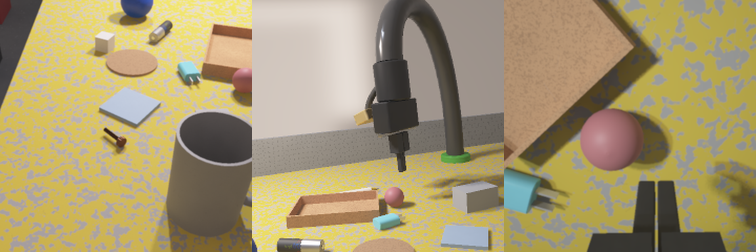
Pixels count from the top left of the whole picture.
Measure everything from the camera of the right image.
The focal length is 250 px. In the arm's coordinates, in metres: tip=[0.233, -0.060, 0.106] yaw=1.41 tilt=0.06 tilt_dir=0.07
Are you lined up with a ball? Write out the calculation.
Ball: pixel (611, 139)
Where the gripper would land: (654, 133)
Offset right in the picture ≈ -0.025 m
Offset up in the picture ≈ 0.012 m (as if seen from straight overhead; perspective puts the point's pixel below the landing spot)
Picture right, in the arm's axes = (cos(yaw), sin(yaw)) = (cos(1.41), sin(1.41)) = (0.160, 0.987)
Picture up, in the arm's axes = (-sin(yaw), cos(yaw)) = (-0.987, 0.160)
Move = offset right · picture right + offset up · picture up = -0.025 · (0.160, 0.987) + 0.012 · (-0.987, 0.160) = (-0.016, -0.023) m
Target = tip + move = (0.233, -0.060) + (-0.016, -0.023) = (0.217, -0.083) m
Distance to move = √((-0.016)² + (-0.023)²) = 0.028 m
Lined up (within 0.02 m)? 0.028 ≥ 0.02, so no
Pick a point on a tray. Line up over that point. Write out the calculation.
Tray: pixel (516, 65)
Where the gripper would land: (654, 133)
Offset right in the picture ≈ -0.088 m
Offset up in the picture ≈ 0.049 m
Picture right, in the arm's axes = (cos(yaw), sin(yaw)) = (cos(1.41), sin(1.41)) = (0.160, 0.987)
Picture up, in the arm's axes = (-sin(yaw), cos(yaw)) = (-0.987, 0.160)
Move = offset right · picture right + offset up · picture up = -0.088 · (0.160, 0.987) + 0.049 · (-0.987, 0.160) = (-0.062, -0.079) m
Target = tip + move = (0.233, -0.060) + (-0.062, -0.079) = (0.171, -0.139) m
Distance to move = √((-0.062)² + (-0.079)²) = 0.100 m
Already lined up (within 0.02 m)? 0.100 ≥ 0.02, so no
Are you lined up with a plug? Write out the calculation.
Plug: pixel (510, 189)
Where the gripper would land: (654, 133)
Offset right in the picture ≈ -0.103 m
Offset up in the picture ≈ -0.035 m
Picture right, in the arm's axes = (cos(yaw), sin(yaw)) = (cos(1.41), sin(1.41)) = (0.160, 0.987)
Picture up, in the arm's axes = (-sin(yaw), cos(yaw)) = (-0.987, 0.160)
Move = offset right · picture right + offset up · picture up = -0.103 · (0.160, 0.987) + (-0.035) · (-0.987, 0.160) = (0.018, -0.107) m
Target = tip + move = (0.233, -0.060) + (0.018, -0.107) = (0.251, -0.167) m
Distance to move = √(0.018² + (-0.107)²) = 0.109 m
Lined up (within 0.02 m)? 0.109 ≥ 0.02, so no
